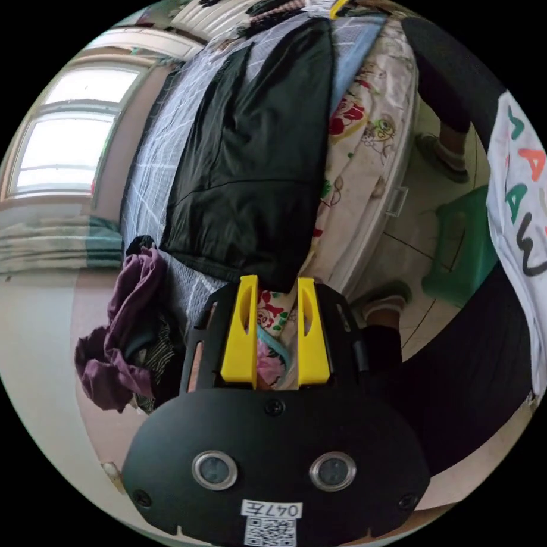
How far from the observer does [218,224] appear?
237mm

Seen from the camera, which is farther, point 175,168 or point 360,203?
point 175,168

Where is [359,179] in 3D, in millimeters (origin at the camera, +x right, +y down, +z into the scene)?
(93, -104, 153)

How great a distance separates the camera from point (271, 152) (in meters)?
0.184

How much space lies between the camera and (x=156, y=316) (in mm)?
325

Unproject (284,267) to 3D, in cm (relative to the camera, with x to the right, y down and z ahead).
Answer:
(1.1, -0.6, 17.4)

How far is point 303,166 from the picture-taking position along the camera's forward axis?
0.154 m

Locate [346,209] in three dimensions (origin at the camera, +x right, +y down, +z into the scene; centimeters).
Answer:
(7.8, -7.0, 16.4)

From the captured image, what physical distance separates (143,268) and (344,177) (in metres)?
0.455

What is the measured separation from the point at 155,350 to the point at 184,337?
78mm

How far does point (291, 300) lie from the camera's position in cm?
19.5

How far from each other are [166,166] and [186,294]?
1.647 ft

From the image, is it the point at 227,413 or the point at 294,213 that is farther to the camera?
the point at 294,213

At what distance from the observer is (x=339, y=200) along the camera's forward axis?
0.531 feet

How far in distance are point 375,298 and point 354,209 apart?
1.390 ft

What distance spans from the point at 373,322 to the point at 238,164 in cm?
45.3

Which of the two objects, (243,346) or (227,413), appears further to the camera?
(243,346)

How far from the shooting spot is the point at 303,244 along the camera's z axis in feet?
0.549

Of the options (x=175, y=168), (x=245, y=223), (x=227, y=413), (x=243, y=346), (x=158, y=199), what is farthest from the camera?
(x=158, y=199)

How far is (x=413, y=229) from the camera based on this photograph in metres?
0.451

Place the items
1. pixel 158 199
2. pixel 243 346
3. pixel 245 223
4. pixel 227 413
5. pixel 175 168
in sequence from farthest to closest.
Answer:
pixel 158 199
pixel 175 168
pixel 245 223
pixel 243 346
pixel 227 413

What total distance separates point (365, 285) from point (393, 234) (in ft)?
0.697

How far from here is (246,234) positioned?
0.640 feet
